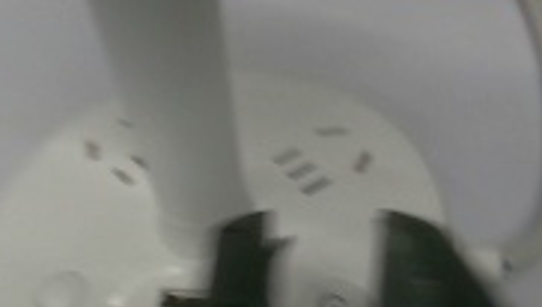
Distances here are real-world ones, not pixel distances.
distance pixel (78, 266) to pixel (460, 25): 173 millimeters
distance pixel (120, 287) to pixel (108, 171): 37 millimeters
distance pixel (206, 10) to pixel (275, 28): 148 millimeters
